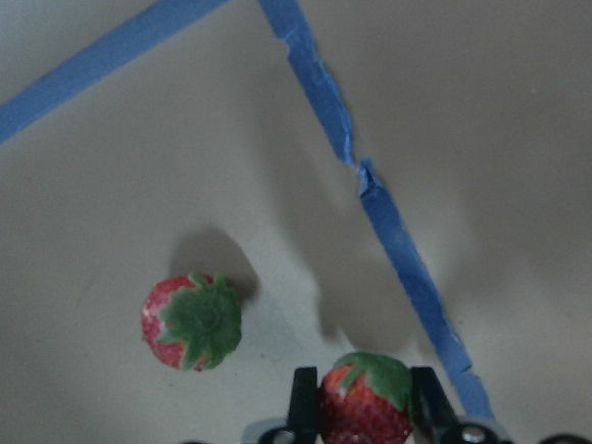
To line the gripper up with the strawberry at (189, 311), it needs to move 5.6 cm to the left.
